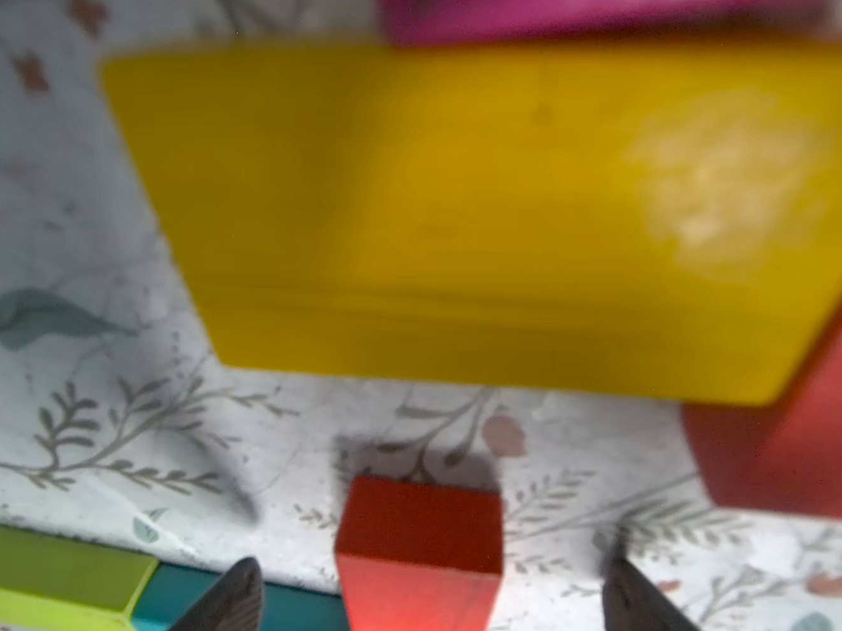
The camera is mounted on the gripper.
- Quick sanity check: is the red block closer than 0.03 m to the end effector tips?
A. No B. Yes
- B
